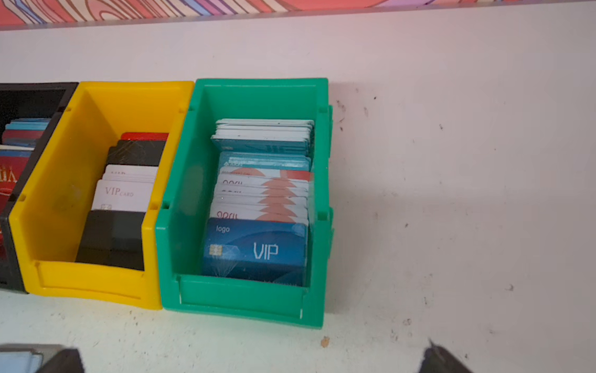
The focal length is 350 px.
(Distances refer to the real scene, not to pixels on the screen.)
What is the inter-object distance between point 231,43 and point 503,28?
0.344 meters

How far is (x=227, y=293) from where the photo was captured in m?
0.264

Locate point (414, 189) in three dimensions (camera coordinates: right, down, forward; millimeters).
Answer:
(107, 1, 349)

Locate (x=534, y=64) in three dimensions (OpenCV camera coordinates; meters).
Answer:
(0.263, -0.130, 0.427)

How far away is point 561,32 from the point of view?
0.454 metres

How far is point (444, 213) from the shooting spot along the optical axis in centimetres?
33.7

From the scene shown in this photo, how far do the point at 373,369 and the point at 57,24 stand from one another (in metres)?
0.652

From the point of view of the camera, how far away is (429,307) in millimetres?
297

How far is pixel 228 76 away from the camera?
43.6cm

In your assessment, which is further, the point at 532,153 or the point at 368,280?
the point at 532,153

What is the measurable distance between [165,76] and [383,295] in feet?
1.169

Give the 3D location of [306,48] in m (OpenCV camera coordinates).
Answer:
(0.008, -0.170, 0.458)

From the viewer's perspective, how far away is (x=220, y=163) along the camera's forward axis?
0.346 metres

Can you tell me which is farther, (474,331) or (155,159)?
(155,159)

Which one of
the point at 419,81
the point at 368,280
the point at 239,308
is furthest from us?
the point at 419,81

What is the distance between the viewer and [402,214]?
0.336m

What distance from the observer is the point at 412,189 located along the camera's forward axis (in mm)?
349

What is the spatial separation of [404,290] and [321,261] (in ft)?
0.302

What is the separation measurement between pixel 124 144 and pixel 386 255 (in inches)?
11.26

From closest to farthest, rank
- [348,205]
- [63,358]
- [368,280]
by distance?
1. [63,358]
2. [368,280]
3. [348,205]

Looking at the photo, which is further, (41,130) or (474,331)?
(41,130)

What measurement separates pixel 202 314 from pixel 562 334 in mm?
271

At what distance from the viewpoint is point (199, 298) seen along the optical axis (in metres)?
0.267
